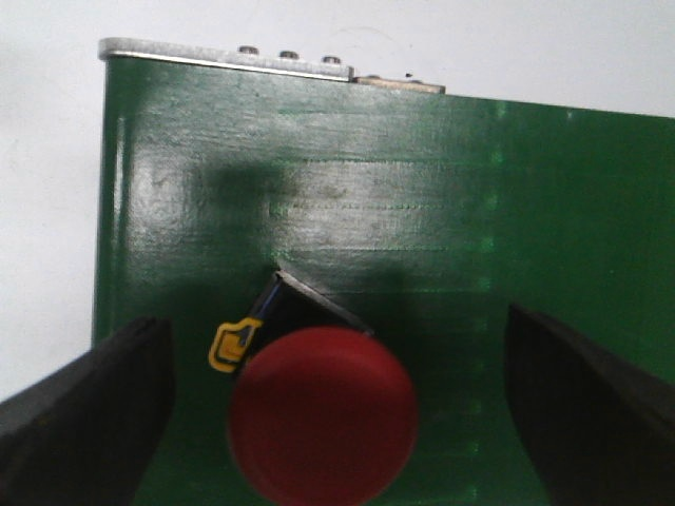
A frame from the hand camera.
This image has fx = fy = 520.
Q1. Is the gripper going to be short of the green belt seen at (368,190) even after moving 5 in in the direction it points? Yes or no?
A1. No.

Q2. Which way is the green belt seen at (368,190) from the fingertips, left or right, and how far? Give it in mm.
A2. It comes to 12 mm right.

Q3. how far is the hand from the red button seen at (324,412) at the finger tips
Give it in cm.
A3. I'd put it at 1.3 cm.

